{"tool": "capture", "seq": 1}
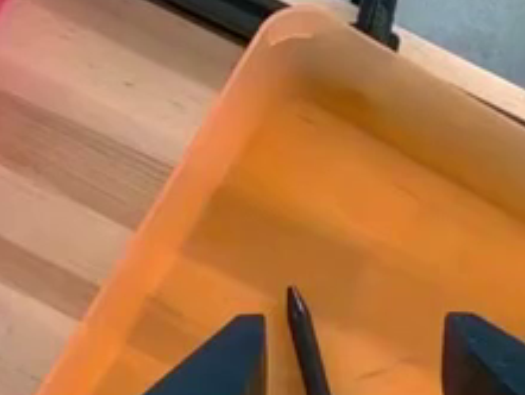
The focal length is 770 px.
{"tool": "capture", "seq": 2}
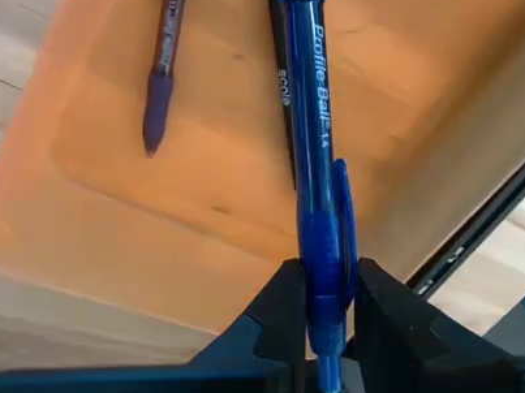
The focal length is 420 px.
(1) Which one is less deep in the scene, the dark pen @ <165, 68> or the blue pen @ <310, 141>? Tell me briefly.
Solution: The blue pen is in front.
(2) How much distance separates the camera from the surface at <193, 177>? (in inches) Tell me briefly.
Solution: Its depth is about 9.6 in.
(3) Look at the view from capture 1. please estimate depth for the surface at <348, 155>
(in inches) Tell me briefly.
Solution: The camera is 13.7 in from the surface at <348, 155>.
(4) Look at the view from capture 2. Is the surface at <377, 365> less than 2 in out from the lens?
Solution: Nope.
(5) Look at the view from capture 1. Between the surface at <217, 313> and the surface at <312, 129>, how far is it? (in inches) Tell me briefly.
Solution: About 3.6 in, straight-line.
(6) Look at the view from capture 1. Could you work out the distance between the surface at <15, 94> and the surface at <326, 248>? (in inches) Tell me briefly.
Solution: Approximately 6.1 in.
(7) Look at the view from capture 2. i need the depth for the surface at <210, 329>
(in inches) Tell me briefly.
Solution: That's 12.8 in.
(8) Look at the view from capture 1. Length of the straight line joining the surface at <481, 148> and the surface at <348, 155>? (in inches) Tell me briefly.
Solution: Looks like 2.5 in.
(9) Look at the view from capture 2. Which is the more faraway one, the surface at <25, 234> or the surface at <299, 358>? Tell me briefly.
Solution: My answer is the surface at <25, 234>.
